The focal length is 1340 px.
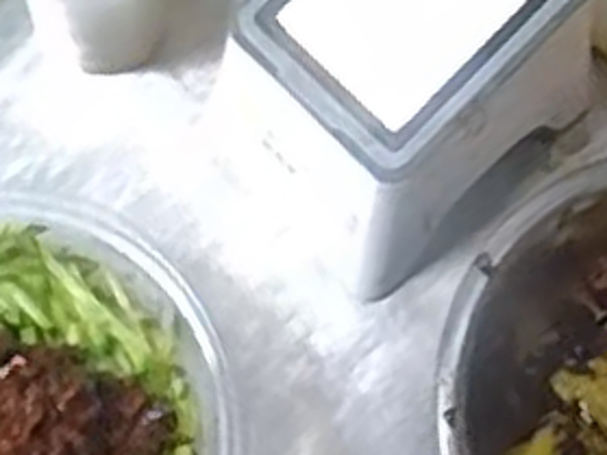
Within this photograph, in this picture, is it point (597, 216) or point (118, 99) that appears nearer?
point (597, 216)

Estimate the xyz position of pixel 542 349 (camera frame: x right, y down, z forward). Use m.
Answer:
(0.089, 0.045, 0.497)

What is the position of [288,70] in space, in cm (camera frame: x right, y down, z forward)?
(-0.5, -5.4, 45.9)

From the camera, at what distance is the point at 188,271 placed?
0.511 m

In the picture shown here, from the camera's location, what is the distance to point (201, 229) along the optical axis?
0.512 m

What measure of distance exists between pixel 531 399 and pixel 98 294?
163 millimetres

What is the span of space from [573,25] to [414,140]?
78mm

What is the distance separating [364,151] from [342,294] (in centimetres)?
7.6

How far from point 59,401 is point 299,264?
128 millimetres

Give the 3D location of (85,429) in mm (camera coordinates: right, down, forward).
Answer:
(-65, 60, 408)

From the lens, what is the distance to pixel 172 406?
17.15 inches

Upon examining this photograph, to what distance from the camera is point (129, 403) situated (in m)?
0.429

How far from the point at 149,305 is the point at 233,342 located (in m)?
0.064

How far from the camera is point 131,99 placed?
0.532 m

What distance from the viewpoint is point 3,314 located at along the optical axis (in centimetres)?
43.2

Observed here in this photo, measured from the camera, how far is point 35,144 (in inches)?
20.97

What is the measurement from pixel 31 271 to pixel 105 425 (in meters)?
0.062

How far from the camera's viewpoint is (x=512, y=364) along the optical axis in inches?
19.30

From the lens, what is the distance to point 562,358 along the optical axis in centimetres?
49.3
